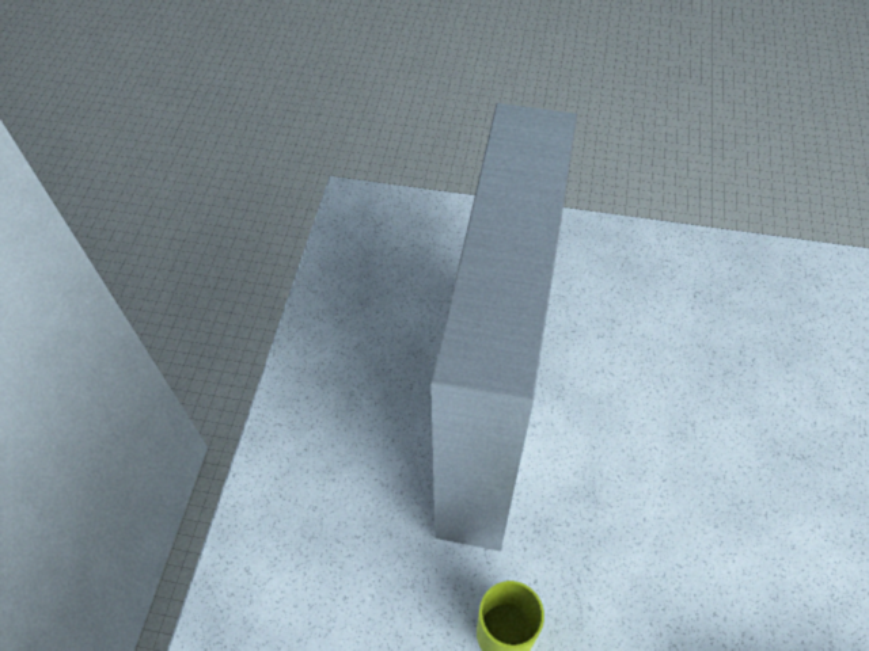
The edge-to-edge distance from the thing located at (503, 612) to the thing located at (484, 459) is 1.3 inches.
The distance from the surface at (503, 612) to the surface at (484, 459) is 6.2 inches.
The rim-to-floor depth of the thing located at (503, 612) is 2.1 inches.
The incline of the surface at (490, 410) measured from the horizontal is 90 degrees.
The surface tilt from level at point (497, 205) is 0 degrees.
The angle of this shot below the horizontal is 58 degrees.
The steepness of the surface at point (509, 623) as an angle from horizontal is 0 degrees.
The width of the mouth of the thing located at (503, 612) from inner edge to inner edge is 1.4 inches.
